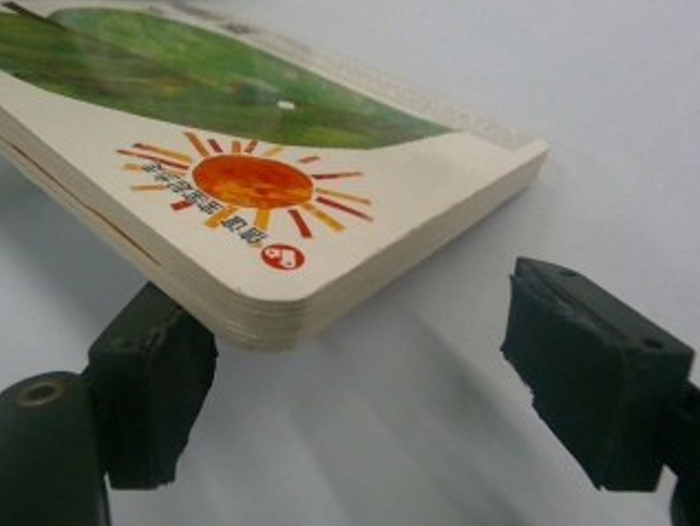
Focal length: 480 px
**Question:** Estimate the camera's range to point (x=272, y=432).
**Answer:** 11.7 cm.

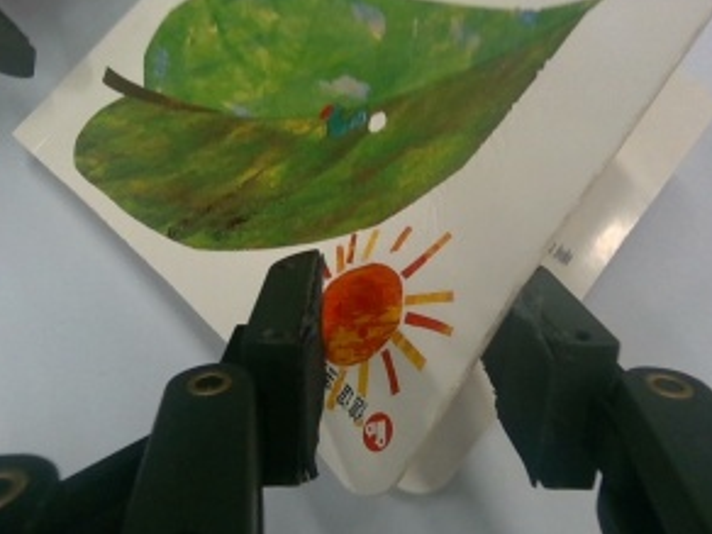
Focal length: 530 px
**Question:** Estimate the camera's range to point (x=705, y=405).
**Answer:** 6.5 cm.

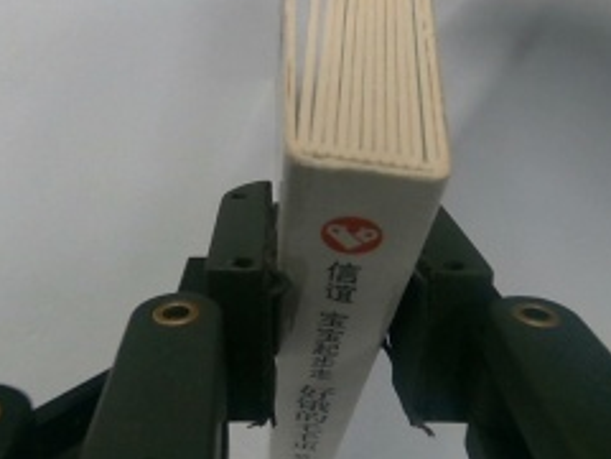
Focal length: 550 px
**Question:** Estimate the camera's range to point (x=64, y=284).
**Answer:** 18.7 cm.

